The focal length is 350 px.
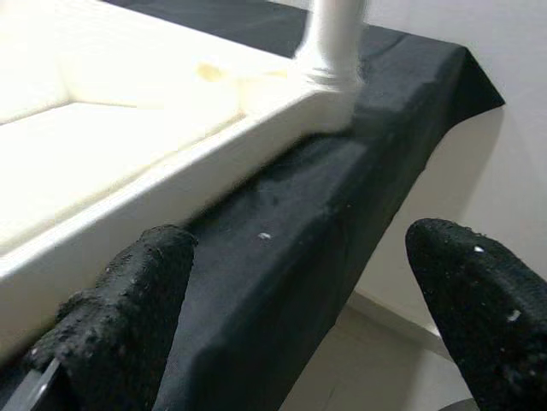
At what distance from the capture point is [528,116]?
0.484 meters

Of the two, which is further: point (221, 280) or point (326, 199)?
point (326, 199)

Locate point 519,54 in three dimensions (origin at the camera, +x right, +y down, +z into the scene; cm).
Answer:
(33.4, -20.2, 45.0)

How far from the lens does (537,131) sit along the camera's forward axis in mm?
491

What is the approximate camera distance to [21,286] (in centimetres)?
10.3

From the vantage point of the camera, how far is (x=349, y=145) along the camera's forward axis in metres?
0.246

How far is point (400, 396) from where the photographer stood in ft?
2.657

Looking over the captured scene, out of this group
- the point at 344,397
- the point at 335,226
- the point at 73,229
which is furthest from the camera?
the point at 344,397

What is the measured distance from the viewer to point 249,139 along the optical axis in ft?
0.614

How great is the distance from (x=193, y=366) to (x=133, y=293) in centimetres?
6.9

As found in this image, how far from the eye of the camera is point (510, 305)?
2.42 inches

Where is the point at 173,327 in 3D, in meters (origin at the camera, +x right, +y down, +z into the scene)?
(-0.024, 0.030, 0.085)

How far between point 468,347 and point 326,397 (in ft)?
2.757

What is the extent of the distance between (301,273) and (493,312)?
0.109m

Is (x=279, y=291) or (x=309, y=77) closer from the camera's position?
(x=279, y=291)

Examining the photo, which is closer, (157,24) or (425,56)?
(157,24)

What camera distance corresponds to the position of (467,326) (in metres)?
0.074

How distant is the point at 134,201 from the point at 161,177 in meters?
0.016

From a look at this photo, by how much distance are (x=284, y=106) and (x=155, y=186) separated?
102 millimetres

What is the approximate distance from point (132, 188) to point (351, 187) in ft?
0.436

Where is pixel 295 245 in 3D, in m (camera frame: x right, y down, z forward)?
(0.012, 0.020, 0.172)

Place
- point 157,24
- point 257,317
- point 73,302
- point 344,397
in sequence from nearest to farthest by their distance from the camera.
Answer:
point 73,302, point 257,317, point 157,24, point 344,397

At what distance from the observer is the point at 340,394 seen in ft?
2.632
